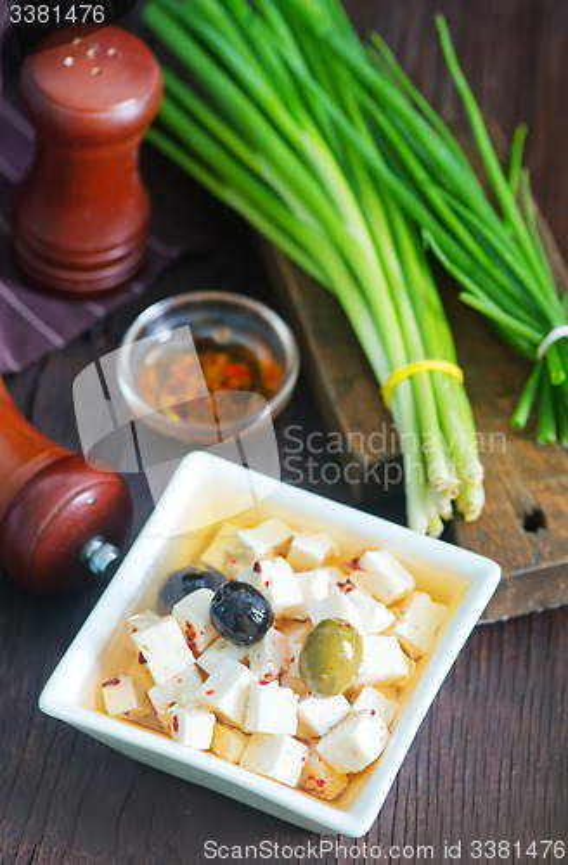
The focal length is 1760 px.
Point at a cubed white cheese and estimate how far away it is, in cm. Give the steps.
Position in the image: (354, 741)
Opposite edges: (326, 760), (383, 722)
Size in the image = √((383 - 326)² + (760 - 722)²) = 69 px
Physical size ≈ 2.2 cm
Distance = focal length · physical size / size in the image = 1760 · 2.2 / 69 = 56.1 cm
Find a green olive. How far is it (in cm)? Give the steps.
Position in the image: (331, 658)
Opposite edges: (319, 696), (342, 620)
Size in the image = √((342 - 319)² + (696 - 620)²) = 79 px
Physical size ≈ 2.6 cm
Distance = focal length · physical size / size in the image = 1760 · 2.6 / 79 = 57.9 cm
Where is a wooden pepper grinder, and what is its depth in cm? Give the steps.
Position in the image: (85, 161)
Opposite edges: (75, 296), (96, 30)
Size in the image = √((96 - 75)² + (296 - 30)²) = 267 px
Physical size ≈ 10.6 cm
Distance = focal length · physical size / size in the image = 1760 · 10.6 / 267 = 69.9 cm
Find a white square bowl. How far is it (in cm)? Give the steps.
Position in the image: (179, 547)
Opposite edges: (71, 644), (480, 613)
Size in the image = √((480 - 71)² + (644 - 613)²) = 410 px
Physical size ≈ 13.9 cm
Distance = focal length · physical size / size in the image = 1760 · 13.9 / 410 = 59.7 cm
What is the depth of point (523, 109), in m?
0.839
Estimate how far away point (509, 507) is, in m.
0.662
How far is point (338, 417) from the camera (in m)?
0.689
